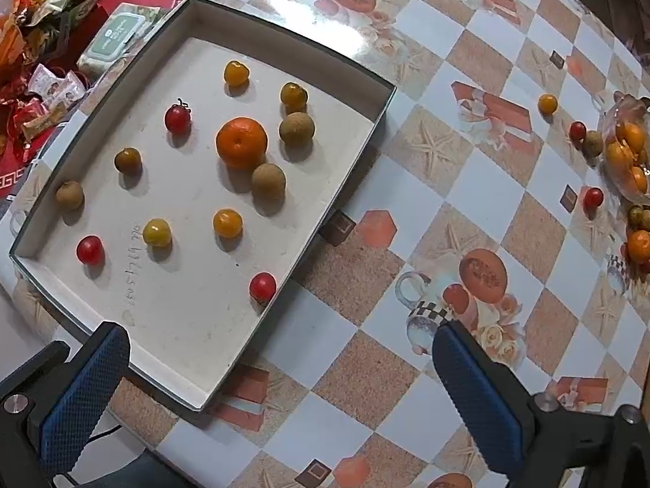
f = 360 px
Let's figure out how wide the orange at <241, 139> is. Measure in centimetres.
3.8cm wide.
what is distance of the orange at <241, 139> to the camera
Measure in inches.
Close to 10.1in.
